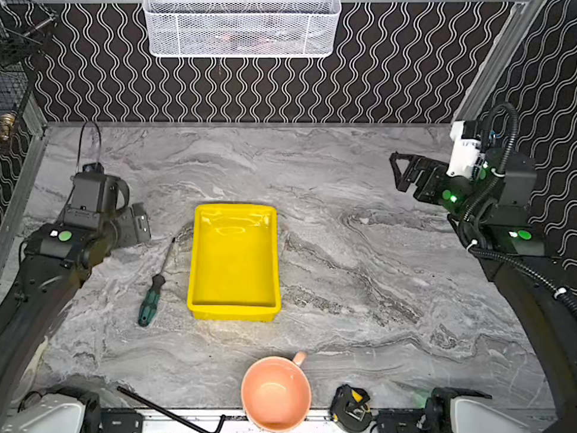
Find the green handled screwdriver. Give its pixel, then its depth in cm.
(150, 304), 88.4 cm
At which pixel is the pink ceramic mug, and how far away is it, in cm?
(276, 389), 80.0 cm
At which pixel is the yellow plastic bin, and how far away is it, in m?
(235, 250), 0.984 m
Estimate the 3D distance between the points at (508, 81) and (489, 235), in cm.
66.7
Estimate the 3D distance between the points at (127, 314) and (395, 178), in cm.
58.0
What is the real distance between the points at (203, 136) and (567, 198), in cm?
82.0
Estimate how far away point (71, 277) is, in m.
0.531
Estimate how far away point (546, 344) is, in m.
0.478
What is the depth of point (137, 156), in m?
1.163
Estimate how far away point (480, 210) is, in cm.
59.4
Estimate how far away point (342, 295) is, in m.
0.925
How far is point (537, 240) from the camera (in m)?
0.559
